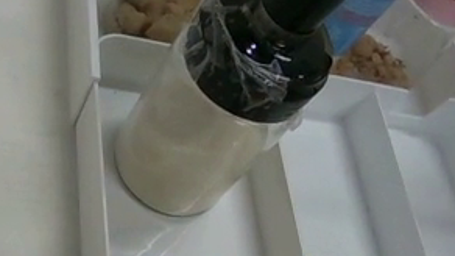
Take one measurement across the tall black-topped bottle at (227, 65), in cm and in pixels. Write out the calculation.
Real span: about 5.5 cm
Edge pixels: (184, 29), (290, 119)
Span in the image = sqrt((290 - 184)^2 + (119 - 29)^2) = 139 px
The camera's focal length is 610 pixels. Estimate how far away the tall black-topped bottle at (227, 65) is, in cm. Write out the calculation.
Depth = focal length * real span / span in the image = 610 * 5.5 / 139 = 24.1 cm
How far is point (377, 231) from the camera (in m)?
0.359
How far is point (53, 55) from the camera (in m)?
0.342
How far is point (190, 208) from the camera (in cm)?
30.6
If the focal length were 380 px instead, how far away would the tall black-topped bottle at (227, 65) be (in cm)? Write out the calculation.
Depth = focal length * real span / span in the image = 380 * 5.5 / 139 = 15.0 cm
